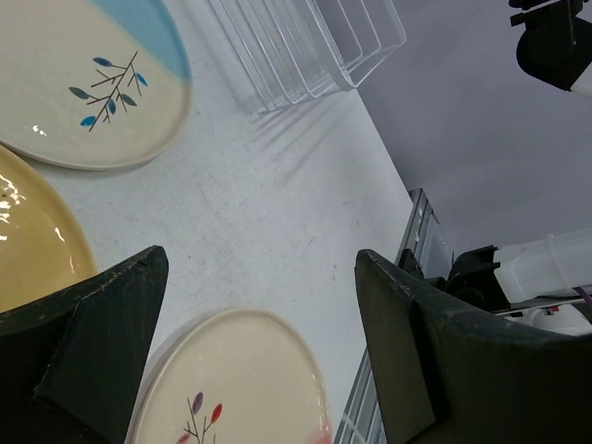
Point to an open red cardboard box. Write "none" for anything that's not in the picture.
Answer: none
Find a pink-half plate. Give the pixel, then the depth in centimeters. Write "none" for anything that's not in the picture.
Answer: (x=231, y=385), 30 centimetres
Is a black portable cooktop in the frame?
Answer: no
My fingers vs the yellow-half plate located at (x=17, y=239): how far apart, left to right? I need it in centimeters. A rough figure will do. Write "none" for anything that's not in the picture.
Answer: left 14 centimetres
